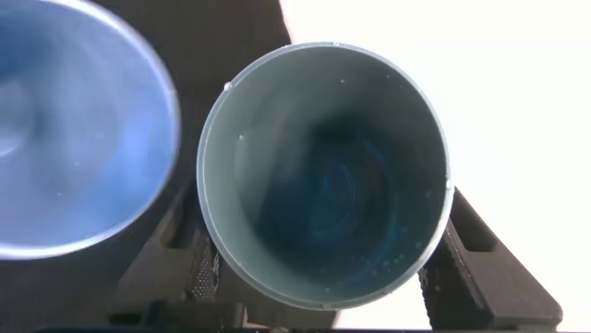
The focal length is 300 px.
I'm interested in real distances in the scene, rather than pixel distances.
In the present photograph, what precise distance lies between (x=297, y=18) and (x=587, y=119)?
350 millimetres

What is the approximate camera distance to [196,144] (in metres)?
0.253

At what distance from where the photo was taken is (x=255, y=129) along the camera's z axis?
0.101 m

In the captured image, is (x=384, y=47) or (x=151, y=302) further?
(x=384, y=47)

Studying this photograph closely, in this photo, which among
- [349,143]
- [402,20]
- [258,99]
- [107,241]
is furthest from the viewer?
[402,20]

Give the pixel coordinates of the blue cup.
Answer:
(68,129)

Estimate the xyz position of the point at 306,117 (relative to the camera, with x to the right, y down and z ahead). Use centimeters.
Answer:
(0.5, -1.9, 11.0)

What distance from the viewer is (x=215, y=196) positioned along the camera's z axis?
3.25 inches

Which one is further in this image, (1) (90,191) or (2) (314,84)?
(1) (90,191)

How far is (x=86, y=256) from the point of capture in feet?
0.632

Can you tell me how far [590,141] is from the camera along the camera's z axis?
1.117 feet

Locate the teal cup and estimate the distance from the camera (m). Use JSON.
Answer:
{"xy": [325, 176], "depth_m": 0.135}

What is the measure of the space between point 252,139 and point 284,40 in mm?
275

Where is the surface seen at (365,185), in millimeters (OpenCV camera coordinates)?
(30, 7, 126)

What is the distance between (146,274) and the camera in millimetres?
72

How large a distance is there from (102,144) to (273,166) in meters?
0.084

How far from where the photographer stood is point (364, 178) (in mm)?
126

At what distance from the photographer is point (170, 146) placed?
0.388 ft

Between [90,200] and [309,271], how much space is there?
9.6 centimetres
